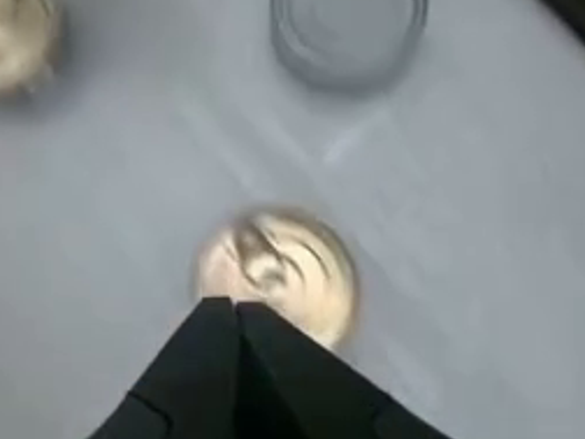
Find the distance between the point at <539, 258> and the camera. 44.5 cm
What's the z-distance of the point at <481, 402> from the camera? 43.2 cm
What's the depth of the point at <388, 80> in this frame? 45.6 cm
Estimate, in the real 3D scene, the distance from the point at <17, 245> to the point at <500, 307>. 27.8 cm
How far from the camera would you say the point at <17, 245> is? 43.2 cm
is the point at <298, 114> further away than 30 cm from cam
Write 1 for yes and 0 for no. 1
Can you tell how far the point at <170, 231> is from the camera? 43.7 cm
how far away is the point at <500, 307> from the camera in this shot 44.0 cm
